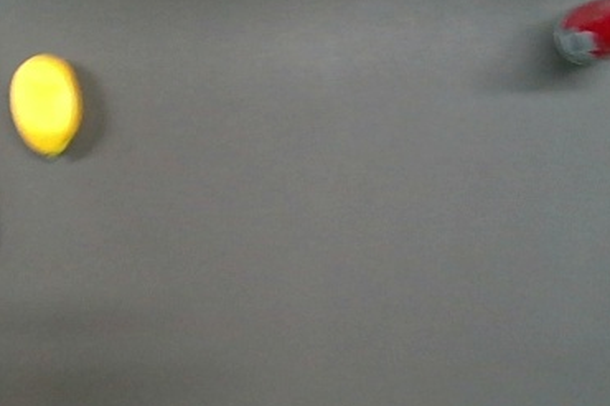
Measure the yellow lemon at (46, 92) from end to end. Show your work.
Real size ≈ 8.6 cm
Edge pixels: (46, 55), (46, 155)
Size in pixels = 155 − 55 = 100 px
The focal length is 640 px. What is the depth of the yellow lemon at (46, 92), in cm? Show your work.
Depth = focal length × real size / size in pixels = 640 × 8.6 / 100 = 55.0 cm
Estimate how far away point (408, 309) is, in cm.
60.3
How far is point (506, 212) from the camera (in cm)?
58.9
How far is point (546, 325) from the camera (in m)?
0.605
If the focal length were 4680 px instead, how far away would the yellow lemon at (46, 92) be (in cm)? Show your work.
Depth = focal length × real size / size in pixels = 4680 × 8.6 / 100 = 402.5 cm
